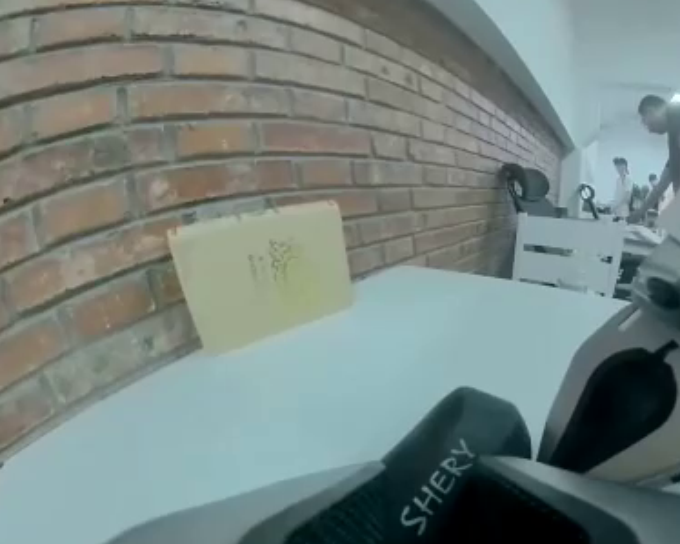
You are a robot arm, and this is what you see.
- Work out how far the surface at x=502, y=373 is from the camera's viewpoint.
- 22.4 cm.
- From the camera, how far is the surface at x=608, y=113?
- 212.5 cm.
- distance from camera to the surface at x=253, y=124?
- 42.0 cm.
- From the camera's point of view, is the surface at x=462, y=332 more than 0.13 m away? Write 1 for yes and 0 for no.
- 1
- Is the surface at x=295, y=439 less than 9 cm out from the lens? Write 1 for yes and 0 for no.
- 0
